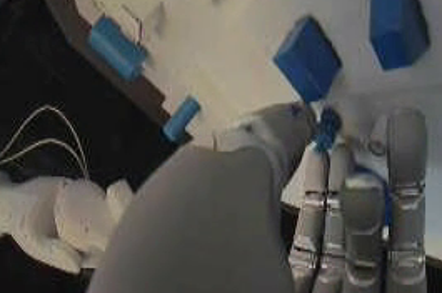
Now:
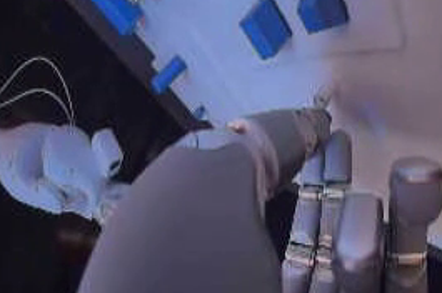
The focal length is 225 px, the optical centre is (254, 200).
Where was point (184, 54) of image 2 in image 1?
[198, 95]
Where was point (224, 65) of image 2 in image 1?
[246, 105]
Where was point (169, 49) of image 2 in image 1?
[181, 90]
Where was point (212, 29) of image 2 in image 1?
[231, 64]
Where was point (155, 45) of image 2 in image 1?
[166, 87]
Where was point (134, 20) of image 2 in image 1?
[138, 62]
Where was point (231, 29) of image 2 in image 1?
[257, 63]
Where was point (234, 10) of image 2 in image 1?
[261, 40]
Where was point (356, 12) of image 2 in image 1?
[438, 34]
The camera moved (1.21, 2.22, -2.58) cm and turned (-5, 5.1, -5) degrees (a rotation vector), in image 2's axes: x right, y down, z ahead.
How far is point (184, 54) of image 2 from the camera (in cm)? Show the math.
Same point in image 1: (198, 95)
Lens distortion: too large to triangulate
Depth ≈ 21.2 cm
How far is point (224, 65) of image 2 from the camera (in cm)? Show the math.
Same point in image 1: (246, 105)
Lens distortion: too large to triangulate
Depth ≈ 18.0 cm
